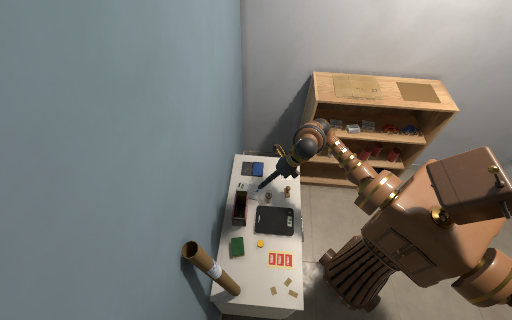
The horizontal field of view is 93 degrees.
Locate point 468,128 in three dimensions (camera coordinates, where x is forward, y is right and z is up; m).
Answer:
(2.076, 1.798, 0.267)

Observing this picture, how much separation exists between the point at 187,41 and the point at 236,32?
35.91 inches

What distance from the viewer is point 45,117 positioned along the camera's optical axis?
9.45 inches

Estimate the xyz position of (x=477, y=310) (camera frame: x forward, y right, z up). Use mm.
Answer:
(1799, 1624, -1103)

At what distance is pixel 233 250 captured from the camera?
1283 mm

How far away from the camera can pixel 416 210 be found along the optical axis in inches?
35.72

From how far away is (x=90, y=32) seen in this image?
29.0 cm

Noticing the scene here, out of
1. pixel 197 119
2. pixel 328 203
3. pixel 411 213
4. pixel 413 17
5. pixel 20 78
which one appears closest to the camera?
pixel 20 78

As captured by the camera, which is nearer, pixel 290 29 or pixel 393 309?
pixel 290 29

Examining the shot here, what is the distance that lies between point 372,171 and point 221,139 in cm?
70.4

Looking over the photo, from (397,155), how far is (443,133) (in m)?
0.53

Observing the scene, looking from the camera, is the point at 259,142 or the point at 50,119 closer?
the point at 50,119

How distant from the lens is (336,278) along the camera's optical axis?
1.64 m

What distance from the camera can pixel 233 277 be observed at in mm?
1234

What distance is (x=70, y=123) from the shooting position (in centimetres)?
27.1

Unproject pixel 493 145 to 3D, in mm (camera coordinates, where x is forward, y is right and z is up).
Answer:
(2209, 2137, 130)

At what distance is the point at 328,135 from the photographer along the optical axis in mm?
1118

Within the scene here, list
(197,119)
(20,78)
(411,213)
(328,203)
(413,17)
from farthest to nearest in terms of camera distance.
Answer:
(328,203), (413,17), (411,213), (197,119), (20,78)

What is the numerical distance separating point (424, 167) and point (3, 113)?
1.24 m

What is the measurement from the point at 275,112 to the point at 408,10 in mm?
1095

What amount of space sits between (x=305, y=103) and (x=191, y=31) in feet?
4.81

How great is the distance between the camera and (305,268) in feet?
6.38

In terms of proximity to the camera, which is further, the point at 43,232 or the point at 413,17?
the point at 413,17
